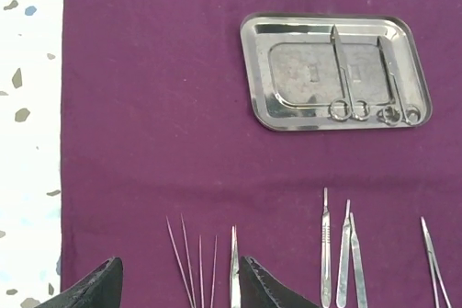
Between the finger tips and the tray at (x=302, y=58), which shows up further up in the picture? The tray at (x=302, y=58) is further up in the picture.
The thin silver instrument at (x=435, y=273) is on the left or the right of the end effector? From what I can see, right.
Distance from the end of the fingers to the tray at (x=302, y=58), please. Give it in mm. Approximately 402 millimetres.
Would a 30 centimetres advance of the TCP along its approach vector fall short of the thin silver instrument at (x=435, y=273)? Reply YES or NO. NO
